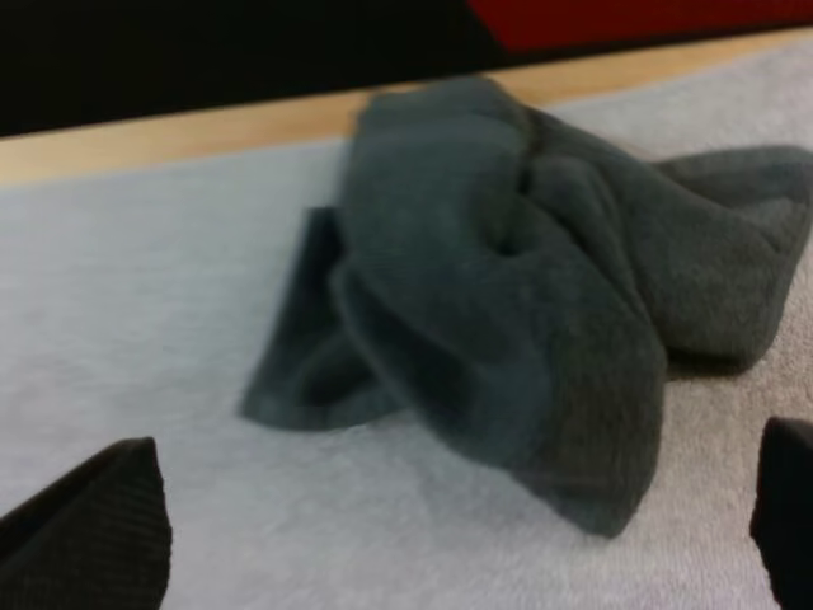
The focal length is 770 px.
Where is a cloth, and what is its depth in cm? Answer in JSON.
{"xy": [503, 270], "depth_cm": 30.4}
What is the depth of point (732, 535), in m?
0.32
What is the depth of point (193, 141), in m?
0.48
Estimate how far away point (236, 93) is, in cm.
50.0
